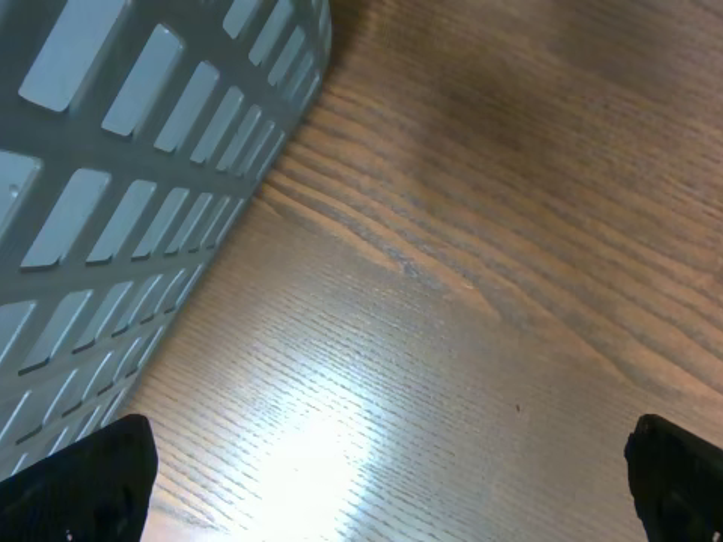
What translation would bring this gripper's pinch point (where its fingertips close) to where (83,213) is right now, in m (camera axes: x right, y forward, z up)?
(-0.073, 0.029, 0.048)

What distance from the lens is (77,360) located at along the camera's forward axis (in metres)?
0.178

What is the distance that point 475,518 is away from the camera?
0.273 m

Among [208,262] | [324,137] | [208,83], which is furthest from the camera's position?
[324,137]

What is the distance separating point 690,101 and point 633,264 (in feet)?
0.302

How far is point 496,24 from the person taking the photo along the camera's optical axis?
26.5 cm

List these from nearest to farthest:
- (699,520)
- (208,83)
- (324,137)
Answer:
(699,520) < (208,83) < (324,137)

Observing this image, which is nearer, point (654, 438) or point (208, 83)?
point (654, 438)

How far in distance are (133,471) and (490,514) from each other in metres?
0.236

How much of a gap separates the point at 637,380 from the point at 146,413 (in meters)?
0.285

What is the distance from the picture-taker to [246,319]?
0.289 meters

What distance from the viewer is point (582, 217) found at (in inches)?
10.27

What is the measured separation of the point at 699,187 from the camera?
0.826 ft

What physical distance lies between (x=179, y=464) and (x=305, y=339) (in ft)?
0.358

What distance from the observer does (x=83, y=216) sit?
0.125 m

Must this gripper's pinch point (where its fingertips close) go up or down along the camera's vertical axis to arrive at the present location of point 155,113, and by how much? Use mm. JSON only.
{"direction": "up", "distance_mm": 74}

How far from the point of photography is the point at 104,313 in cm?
17.5

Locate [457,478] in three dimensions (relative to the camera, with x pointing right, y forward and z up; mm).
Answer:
(55, 274, -118)

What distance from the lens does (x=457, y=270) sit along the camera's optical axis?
0.271 metres

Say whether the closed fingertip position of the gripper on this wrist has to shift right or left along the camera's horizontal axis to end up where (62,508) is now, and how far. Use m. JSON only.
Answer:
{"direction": "left", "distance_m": 0.049}

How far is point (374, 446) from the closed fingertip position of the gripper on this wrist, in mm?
197

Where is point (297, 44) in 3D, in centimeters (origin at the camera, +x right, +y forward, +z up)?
(-2.4, 18.3, 8.4)

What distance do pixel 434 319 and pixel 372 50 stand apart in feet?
0.511

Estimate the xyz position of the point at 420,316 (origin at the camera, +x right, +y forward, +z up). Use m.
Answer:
(0.034, 0.275, -0.026)

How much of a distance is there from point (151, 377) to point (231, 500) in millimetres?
88

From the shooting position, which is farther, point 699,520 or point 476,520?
point 476,520
